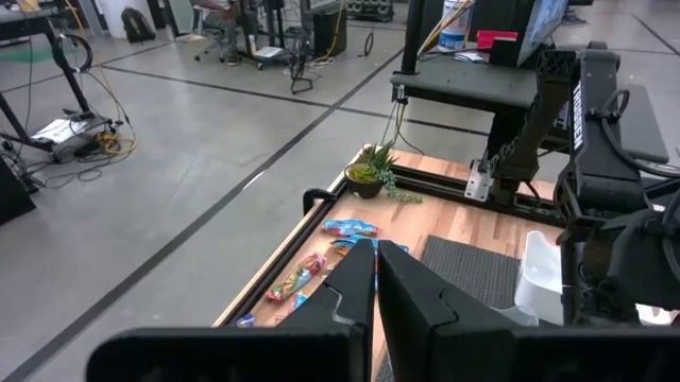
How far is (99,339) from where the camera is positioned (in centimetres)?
147.6

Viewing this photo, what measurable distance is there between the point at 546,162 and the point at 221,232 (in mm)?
2283

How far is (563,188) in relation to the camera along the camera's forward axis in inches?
14.88

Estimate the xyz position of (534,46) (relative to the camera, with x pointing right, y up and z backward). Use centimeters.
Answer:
(71.3, 55.0, -126.5)

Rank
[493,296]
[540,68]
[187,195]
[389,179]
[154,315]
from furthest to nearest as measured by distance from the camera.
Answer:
[187,195]
[154,315]
[389,179]
[493,296]
[540,68]

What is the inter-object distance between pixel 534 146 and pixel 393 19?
575.5 centimetres

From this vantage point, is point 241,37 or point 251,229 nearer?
point 251,229

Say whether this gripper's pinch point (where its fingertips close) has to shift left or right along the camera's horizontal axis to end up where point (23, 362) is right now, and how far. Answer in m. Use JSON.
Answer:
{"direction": "left", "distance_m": 1.323}

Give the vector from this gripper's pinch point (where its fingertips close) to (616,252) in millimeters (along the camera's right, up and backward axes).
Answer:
(218, -29, -173)

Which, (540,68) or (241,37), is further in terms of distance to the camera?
(241,37)

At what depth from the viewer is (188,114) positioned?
3295 millimetres

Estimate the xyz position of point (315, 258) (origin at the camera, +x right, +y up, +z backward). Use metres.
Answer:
(-0.054, -0.124, -0.665)

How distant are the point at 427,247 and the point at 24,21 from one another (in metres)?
3.005

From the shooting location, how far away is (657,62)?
155.52 inches

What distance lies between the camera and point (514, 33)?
115.1cm

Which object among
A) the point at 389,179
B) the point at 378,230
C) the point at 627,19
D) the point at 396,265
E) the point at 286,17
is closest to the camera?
the point at 396,265

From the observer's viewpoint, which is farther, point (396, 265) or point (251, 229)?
point (251, 229)

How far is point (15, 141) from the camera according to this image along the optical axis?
2.792 metres

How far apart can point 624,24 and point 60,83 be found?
24.240ft

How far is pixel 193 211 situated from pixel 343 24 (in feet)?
11.623

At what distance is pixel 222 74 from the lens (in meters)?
4.168

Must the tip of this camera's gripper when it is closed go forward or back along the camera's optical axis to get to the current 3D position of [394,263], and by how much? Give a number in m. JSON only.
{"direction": "back", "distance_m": 0.024}

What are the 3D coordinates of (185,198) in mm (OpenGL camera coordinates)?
(-1031, -32, -2245)

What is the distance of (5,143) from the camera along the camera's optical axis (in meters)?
2.732

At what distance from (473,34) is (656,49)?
15.090 ft

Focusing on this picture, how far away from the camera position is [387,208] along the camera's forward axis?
2.692ft

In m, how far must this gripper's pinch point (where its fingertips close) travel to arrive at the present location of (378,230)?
0.644
